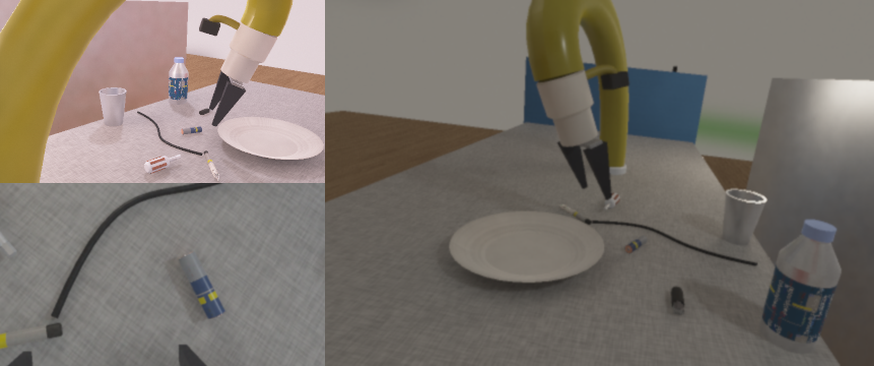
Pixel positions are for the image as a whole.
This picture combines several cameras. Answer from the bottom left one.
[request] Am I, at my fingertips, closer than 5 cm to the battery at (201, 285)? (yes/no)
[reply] No.
